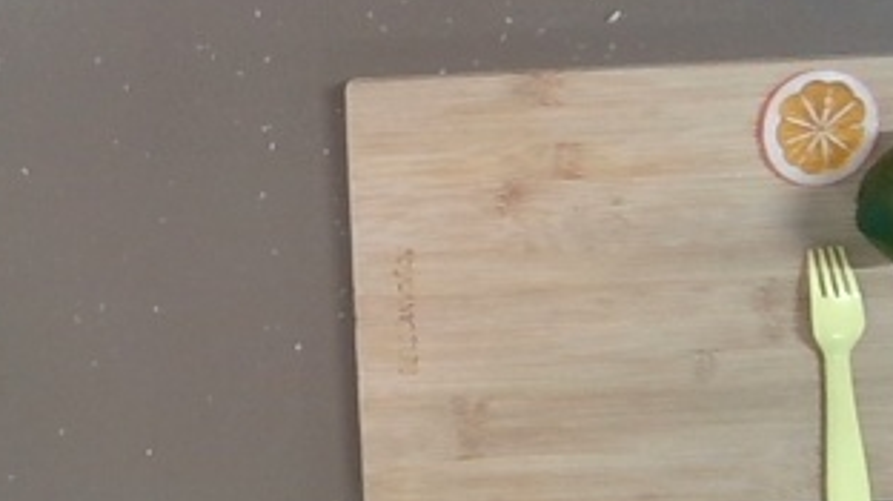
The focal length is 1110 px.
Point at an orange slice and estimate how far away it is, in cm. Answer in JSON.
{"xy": [820, 121], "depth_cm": 54.2}
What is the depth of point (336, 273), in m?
0.586
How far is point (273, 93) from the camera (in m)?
0.570
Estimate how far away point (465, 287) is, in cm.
56.9
